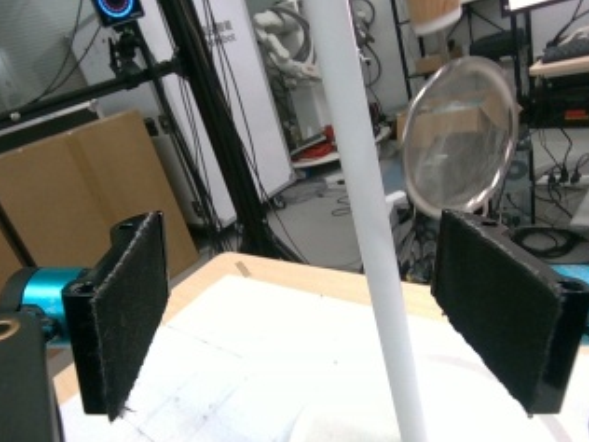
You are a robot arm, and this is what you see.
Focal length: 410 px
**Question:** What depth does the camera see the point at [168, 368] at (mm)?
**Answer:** 483 mm.

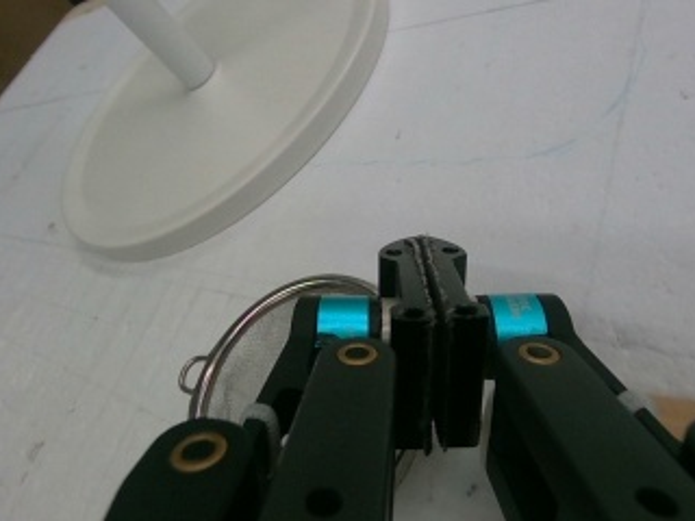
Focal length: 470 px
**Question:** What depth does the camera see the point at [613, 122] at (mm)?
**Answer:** 129 mm.

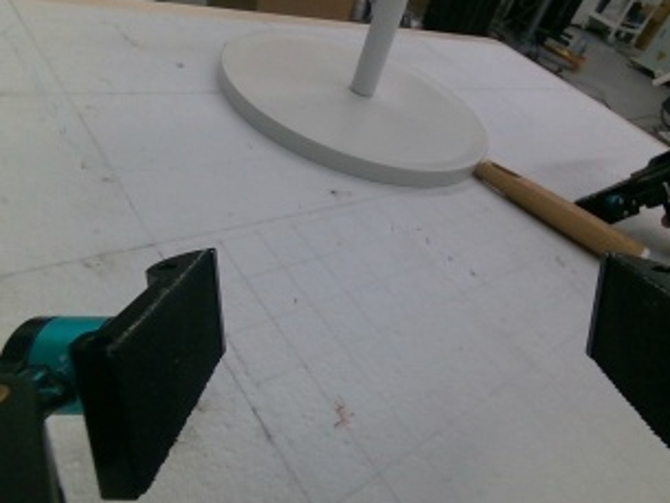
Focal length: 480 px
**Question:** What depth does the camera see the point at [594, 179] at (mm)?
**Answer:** 418 mm.

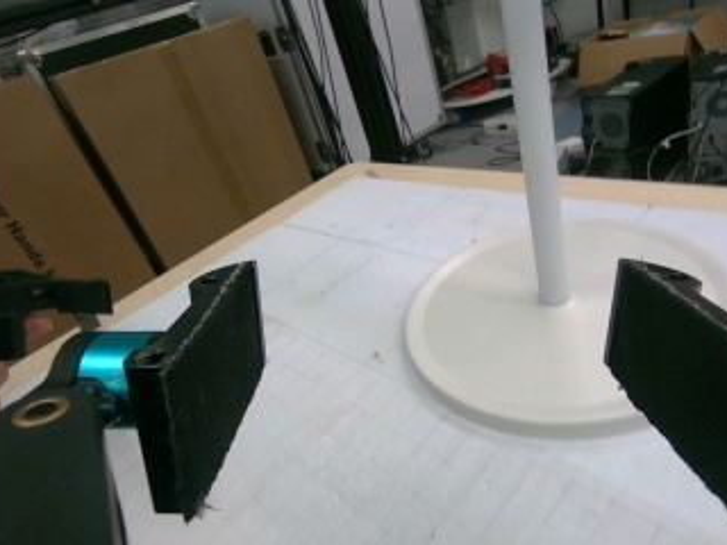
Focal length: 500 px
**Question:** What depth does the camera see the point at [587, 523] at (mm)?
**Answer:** 209 mm.

